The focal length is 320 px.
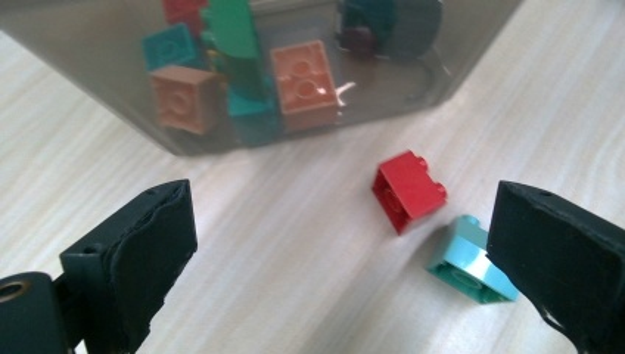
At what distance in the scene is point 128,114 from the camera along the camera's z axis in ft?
0.49

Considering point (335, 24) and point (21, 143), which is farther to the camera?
point (21, 143)

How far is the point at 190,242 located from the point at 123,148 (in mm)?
154

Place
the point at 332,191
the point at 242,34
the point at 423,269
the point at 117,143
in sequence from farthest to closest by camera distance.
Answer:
the point at 117,143
the point at 332,191
the point at 423,269
the point at 242,34

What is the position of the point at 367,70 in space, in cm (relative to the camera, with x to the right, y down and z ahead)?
(2.6, -5.0, 14.9)

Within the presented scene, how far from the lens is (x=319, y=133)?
204 mm

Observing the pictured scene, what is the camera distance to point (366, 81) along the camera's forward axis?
0.16 metres

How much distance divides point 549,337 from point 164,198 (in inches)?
7.05

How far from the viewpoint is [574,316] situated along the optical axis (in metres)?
0.07

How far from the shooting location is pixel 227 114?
6.39 inches

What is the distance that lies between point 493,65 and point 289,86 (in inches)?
6.04

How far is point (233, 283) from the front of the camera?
170mm

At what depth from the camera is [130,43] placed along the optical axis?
0.11m

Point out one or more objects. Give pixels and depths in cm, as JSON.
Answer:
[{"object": "turquoise brick", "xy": [469, 260], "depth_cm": 13.7}, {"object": "red brick", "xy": [409, 191], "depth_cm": 15.2}]

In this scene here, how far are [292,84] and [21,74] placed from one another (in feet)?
0.77

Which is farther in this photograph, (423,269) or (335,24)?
(423,269)

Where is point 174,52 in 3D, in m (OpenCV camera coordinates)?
(-0.049, -0.045, 0.114)

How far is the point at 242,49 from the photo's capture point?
119 mm
